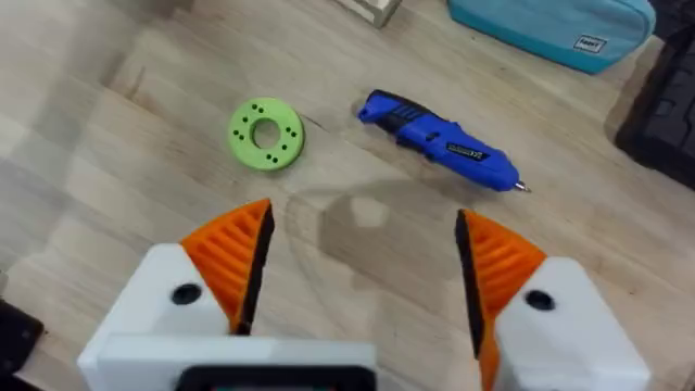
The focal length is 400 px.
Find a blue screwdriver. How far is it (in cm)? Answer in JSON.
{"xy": [430, 135], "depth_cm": 46.1}
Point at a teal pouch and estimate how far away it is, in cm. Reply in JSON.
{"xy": [582, 33], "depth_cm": 45.6}
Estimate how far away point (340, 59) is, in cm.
50.0
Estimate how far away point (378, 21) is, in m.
0.483
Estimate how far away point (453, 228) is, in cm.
50.0
